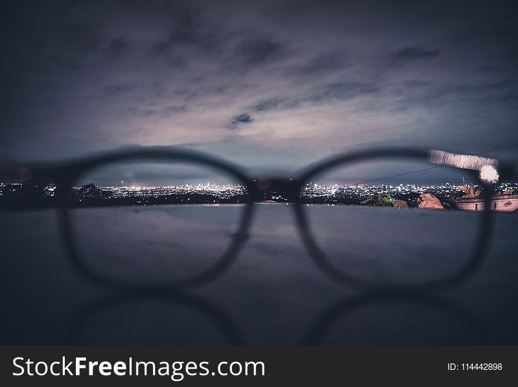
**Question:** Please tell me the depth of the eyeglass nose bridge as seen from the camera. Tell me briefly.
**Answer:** About 0.115 meters.

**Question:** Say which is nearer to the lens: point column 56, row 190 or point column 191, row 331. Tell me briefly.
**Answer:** Should be point column 191, row 331.

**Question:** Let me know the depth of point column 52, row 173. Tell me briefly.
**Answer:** Maybe 0.102 meters.

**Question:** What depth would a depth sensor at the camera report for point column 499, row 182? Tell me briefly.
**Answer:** 0.094 meters, roughly.

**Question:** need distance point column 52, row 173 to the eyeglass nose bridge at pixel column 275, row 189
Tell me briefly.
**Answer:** Straight line: 0.071 meters.

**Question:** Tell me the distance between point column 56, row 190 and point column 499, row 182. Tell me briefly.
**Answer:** Approximately 0.129 meters.

